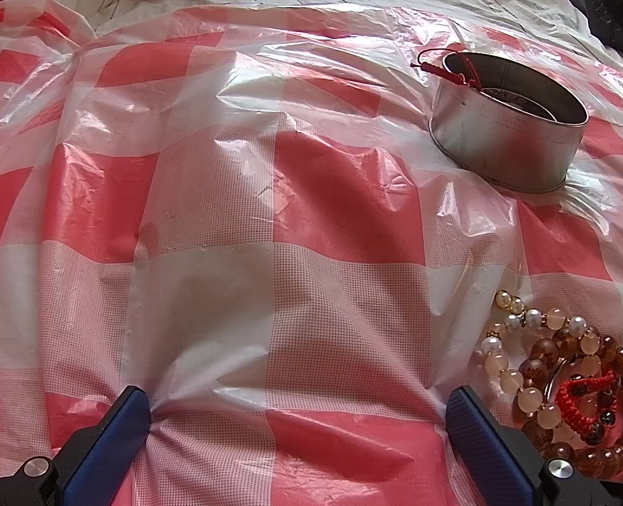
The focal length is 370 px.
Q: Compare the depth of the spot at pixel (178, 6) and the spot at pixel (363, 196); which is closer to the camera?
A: That's the spot at pixel (363, 196).
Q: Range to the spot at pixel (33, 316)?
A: 10.4 cm, roughly.
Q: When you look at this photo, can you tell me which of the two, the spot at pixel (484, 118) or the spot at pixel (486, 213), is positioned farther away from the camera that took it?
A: The spot at pixel (484, 118) is farther.
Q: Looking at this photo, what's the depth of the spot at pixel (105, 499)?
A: About 6.3 cm from the camera.
